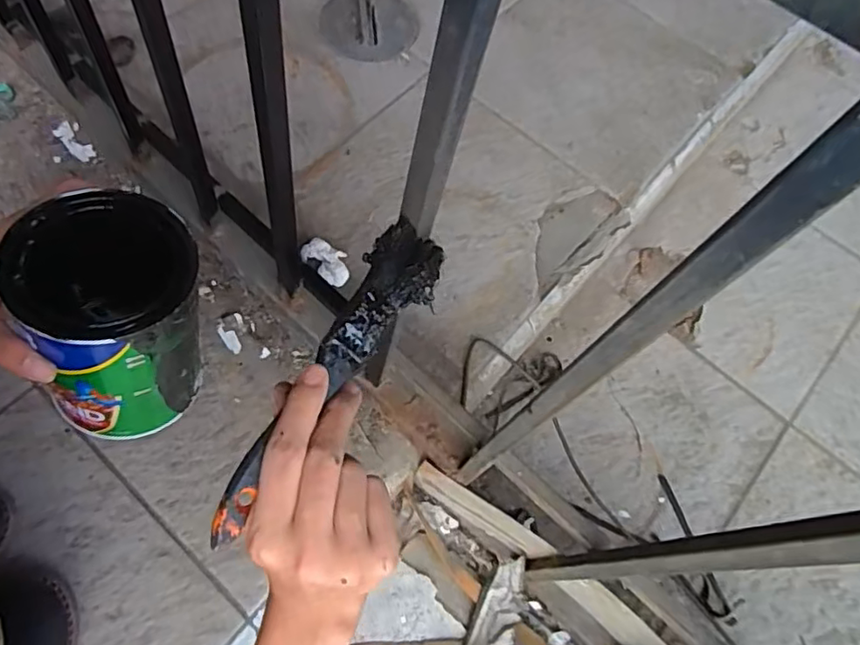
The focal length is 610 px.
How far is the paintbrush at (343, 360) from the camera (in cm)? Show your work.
Edges: (408, 219), (211, 548)
Physical size across the line of sight ≈ 18.7 cm
Apparent size = √((408 - 211)² + (548 - 219)²) = 383 px
Depth = focal length · physical size / apparent size = 610 · 18.7 / 383 = 29.8 cm
